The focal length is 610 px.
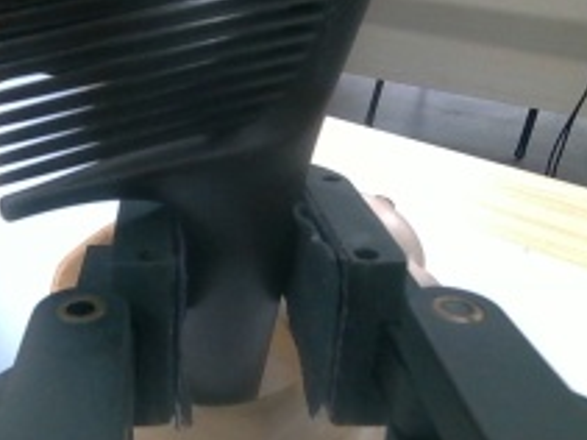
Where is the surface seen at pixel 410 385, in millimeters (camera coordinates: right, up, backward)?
(13, -18, -73)

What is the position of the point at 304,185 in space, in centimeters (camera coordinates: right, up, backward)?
(0.1, 0.6, -10.0)

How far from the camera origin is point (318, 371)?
85 millimetres

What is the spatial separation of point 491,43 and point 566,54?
0.143 metres

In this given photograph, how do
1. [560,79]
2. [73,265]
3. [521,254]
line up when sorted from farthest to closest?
[560,79] > [521,254] > [73,265]

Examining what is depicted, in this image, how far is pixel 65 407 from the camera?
5.3 centimetres

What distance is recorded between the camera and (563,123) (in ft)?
4.484

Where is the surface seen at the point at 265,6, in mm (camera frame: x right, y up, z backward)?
(-3, 26, -73)

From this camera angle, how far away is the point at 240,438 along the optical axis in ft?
0.320

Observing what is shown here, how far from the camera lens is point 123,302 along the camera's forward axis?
0.072 meters

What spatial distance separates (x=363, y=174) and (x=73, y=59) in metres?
0.308

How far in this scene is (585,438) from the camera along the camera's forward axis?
0.057 m

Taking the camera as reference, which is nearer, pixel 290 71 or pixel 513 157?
pixel 290 71

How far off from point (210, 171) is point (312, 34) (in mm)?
22

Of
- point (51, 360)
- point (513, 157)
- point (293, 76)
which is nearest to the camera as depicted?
point (51, 360)

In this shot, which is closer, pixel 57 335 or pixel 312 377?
pixel 57 335

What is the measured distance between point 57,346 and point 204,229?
0.031 meters

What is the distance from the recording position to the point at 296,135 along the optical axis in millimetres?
85

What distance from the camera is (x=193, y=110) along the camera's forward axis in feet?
0.253

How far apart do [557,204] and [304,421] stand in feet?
0.938

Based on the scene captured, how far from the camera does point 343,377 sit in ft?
0.267

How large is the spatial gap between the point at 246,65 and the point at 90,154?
23 mm

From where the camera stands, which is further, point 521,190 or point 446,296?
point 521,190
